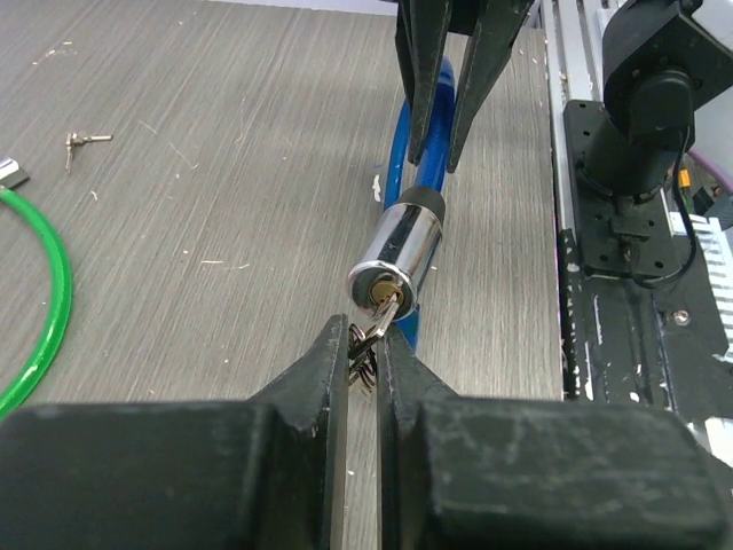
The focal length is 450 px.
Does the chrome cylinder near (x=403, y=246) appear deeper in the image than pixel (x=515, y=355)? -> no
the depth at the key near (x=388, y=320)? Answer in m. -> 0.138m
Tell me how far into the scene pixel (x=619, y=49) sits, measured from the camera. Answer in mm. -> 288mm
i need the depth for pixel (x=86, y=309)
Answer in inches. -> 13.0in
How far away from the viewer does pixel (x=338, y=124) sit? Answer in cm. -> 43.7cm
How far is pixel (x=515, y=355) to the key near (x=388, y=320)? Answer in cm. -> 20.1cm
